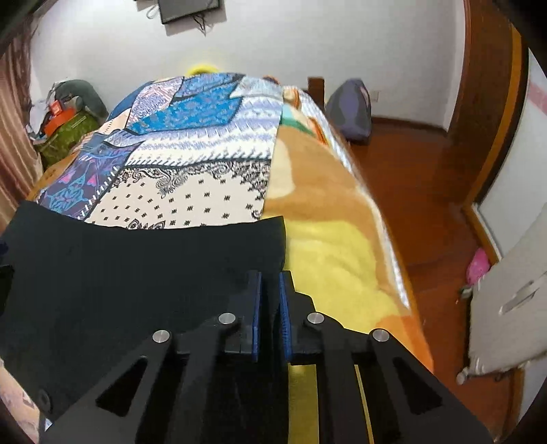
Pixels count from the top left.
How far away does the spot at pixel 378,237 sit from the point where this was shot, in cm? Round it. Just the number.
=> 19
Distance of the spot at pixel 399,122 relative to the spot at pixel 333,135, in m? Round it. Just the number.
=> 1.49
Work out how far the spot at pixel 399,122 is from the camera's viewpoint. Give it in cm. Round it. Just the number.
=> 139
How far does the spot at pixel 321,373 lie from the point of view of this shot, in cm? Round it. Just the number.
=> 5
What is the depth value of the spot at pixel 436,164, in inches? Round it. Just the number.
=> 43
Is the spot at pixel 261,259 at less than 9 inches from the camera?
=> Yes.
